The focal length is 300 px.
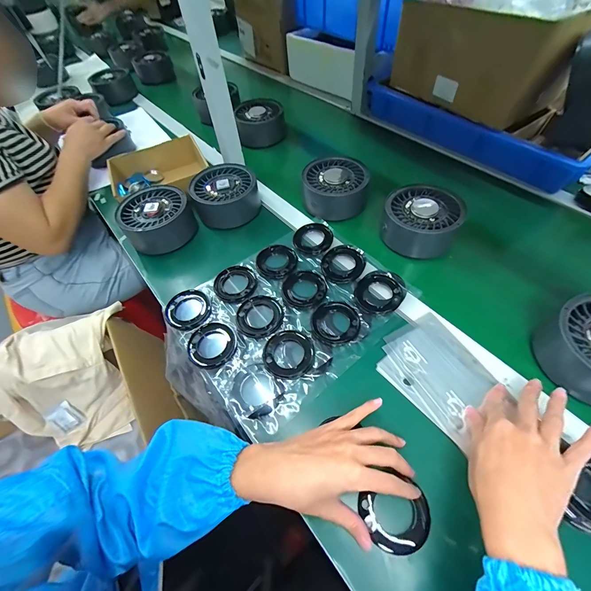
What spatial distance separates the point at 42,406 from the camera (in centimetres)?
67.6

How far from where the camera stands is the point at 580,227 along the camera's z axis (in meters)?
0.690

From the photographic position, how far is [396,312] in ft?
1.592

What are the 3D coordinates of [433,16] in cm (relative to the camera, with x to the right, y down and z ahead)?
(29.0, -58.9, 63.0)

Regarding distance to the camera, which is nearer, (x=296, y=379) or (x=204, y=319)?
(x=296, y=379)

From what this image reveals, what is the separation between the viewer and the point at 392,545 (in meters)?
0.330

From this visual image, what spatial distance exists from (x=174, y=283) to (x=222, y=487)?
0.441m

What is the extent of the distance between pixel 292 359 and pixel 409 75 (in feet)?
2.492

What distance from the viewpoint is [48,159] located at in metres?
0.730

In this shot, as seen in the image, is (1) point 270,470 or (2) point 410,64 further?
(2) point 410,64

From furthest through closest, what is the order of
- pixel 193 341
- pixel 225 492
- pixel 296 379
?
pixel 193 341 → pixel 296 379 → pixel 225 492

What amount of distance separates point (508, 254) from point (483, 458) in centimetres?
71.6

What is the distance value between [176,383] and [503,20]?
0.892m

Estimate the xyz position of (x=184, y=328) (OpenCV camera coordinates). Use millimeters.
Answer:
(-182, 55, 493)

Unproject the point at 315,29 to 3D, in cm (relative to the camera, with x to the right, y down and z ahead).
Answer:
(6.8, -89.6, 100.6)

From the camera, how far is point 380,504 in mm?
349

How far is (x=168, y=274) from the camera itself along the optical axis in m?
0.631

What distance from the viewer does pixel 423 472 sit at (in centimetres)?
37.6

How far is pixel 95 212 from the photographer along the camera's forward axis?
0.881m

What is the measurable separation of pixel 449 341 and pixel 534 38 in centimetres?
56.3

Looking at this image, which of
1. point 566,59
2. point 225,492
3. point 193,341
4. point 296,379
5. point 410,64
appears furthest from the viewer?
point 410,64

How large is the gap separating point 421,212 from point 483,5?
431 millimetres

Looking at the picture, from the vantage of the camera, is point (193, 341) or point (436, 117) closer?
point (193, 341)
